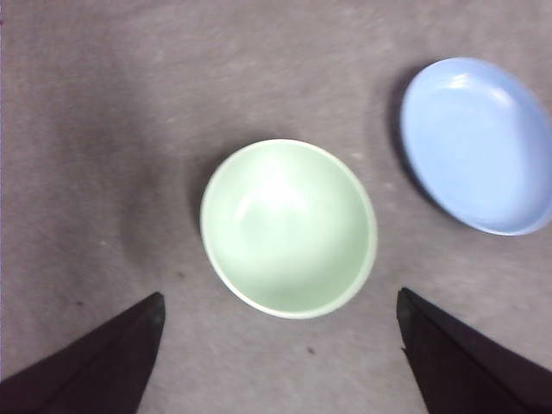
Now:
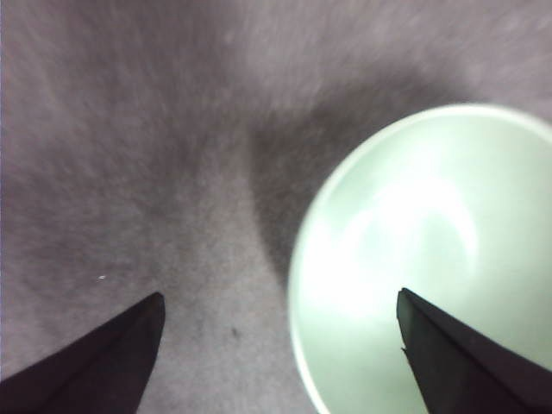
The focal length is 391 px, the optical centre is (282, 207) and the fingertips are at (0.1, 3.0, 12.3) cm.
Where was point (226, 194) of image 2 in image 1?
[172, 197]
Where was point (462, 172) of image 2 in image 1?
[295, 177]
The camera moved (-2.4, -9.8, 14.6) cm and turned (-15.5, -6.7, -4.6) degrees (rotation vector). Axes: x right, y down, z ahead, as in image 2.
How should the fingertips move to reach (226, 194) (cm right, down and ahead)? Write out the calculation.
In image 1: (172, 197)
Lens distortion: small
With the camera's turn undone = (172, 197) rotated by (15.5, 6.7, 4.6) degrees = (222, 82)
Disparity in y = 82 − 194 = -112 px
Pixels from centre = 82 − 207 = -125 px
Depth = (focal length × move down − pixels from centre × move ahead) / disparity = (391 × (-9.8) − (-125) × 14.6) / (-112) = (-3831.8 − (-1825)) / (-112) = -2006.8 / (-112) = 17.9 cm
Right of the camera = (x − centre x) × depth / focal length = (226 − 282) × 17.9 / 391 = -2.6 cm
Down from the camera = (y − centre y) × depth / focal length = (194 − 207) × 17.9 / 391 = -0.6 cm
From the fingertips = (right, down, depth) − fingertips = (-2.6, -0.6, 17.9) − (0.1, 3.0, 12.3) = (-2.7, -3.6, 5.6) cm
Between the fingers? no
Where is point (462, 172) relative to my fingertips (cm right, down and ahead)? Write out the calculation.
In image 1: (295, 177)
Lens distortion: small
With the camera's turn undone = (295, 177) rotated by (15.5, 6.7, 4.6) degrees = (351, 68)
Disparity in x = 351 − 462 = -111 px
Pixels from centre = 351 − 282 = 69 px
Depth = (focal length × move right − pixels from centre × move ahead) / disparity = (391 × (-2.4) − 69 × 14.6) / (-111) = (-938.4 − 1007.4) / (-111) = -1945.8 / (-111) = 17.5 cm
Right of the camera = (x − centre x) × depth / focal length = (462 − 282) × 17.5 / 391 = 8.1 cm
Down from the camera = (y − centre y) × depth / focal length = (172 − 207) × 17.5 / 391 = -1.6 cm
From the fingertips = (right, down, depth) − fingertips = (8.1, -1.6, 17.5) − (0.1, 3.0, 12.3) = (8.0, -4.6, 5.2) cm
Between the fingers? no
